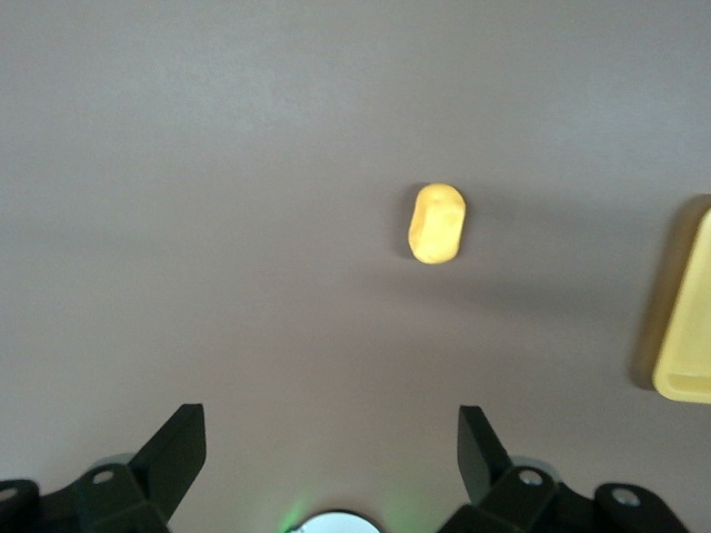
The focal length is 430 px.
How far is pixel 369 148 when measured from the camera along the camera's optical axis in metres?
0.506

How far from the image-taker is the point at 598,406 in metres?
0.583

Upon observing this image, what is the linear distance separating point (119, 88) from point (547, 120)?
498mm

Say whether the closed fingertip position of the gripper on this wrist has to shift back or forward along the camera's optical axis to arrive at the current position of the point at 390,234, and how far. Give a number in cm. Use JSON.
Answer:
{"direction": "forward", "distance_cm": 37.0}

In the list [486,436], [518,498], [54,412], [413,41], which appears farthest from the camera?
[54,412]

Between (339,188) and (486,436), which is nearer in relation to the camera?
(486,436)

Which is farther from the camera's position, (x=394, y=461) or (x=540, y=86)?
(x=394, y=461)

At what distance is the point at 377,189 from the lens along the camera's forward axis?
519mm

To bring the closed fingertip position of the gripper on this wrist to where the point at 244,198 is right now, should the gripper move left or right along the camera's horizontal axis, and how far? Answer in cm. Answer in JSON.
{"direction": "left", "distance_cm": 13.1}

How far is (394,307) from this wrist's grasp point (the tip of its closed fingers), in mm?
402

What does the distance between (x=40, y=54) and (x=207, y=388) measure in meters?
0.465

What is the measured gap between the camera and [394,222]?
530 mm

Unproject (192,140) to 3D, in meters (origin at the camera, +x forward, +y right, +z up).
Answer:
(0.517, -0.201, 0.158)

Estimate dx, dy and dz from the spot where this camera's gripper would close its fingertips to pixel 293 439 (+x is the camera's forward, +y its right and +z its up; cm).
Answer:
(47.0, -8.6, -18.6)

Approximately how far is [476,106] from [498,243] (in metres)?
0.164

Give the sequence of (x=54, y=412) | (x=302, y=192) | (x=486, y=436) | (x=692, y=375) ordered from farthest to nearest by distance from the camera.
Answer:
(x=54, y=412)
(x=692, y=375)
(x=302, y=192)
(x=486, y=436)

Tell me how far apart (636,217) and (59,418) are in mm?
854

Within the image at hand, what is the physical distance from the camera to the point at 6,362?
632 millimetres

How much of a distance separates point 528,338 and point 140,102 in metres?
0.564

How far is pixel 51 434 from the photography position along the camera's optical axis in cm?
66.6

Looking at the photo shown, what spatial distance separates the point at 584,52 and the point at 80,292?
2.275 ft

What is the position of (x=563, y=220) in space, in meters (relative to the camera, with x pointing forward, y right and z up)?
(0.514, 0.246, 0.061)

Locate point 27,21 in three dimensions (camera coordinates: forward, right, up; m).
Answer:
(0.491, -0.380, 0.286)

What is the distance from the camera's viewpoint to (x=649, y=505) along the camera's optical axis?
0.303 feet

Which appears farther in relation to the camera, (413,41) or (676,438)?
(676,438)

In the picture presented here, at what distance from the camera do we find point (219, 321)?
586 mm

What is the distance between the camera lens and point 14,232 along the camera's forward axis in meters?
0.570
